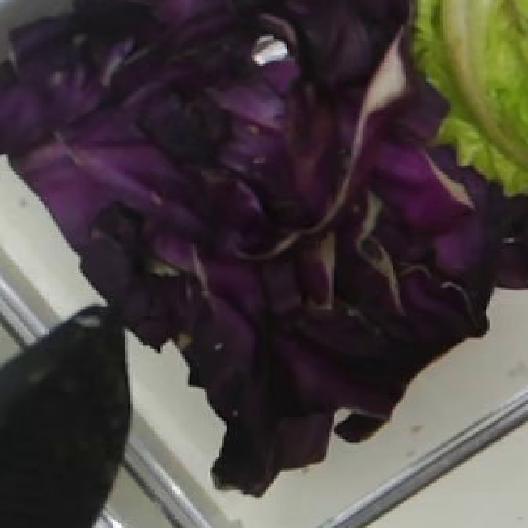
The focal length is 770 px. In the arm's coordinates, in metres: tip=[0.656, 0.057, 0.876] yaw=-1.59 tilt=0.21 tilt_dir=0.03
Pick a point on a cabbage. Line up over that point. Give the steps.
Cabbage: at (274, 234)
Where the gripper would land: (356, 247)
Error right in the picture ≈ -0.019 m
Error up in the picture ≈ 0.006 m
Picture right, in the arm's axes = (cos(yaw), sin(yaw)) = (cos(-1.59), sin(-1.59)) = (-0.019, -1.000)
Picture up, in the arm's axes = (-sin(yaw), cos(yaw)) = (1.000, -0.019)
Move = error right * picture right + error up * picture up = -0.019 * (-0.019, -1.000) + 0.006 * (1.000, -0.019) = (0.006, 0.019) m
Goal = tip + move = (0.656, 0.057) + (0.006, 0.019) = (0.662, 0.076) m
Distance to move = sqrt(0.006^2 + 0.019^2) = 0.01992 m
Already lined up (within 0.02 m)? 0.01992 < 0.02, so yes
